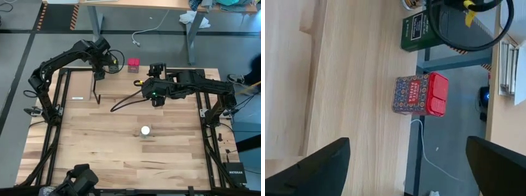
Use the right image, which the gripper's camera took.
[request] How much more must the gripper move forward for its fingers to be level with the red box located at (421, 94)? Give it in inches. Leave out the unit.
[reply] 8.3
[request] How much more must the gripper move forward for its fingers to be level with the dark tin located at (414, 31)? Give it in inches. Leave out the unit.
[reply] 11.1
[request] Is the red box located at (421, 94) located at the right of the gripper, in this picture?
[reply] yes
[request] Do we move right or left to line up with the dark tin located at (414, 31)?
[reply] right
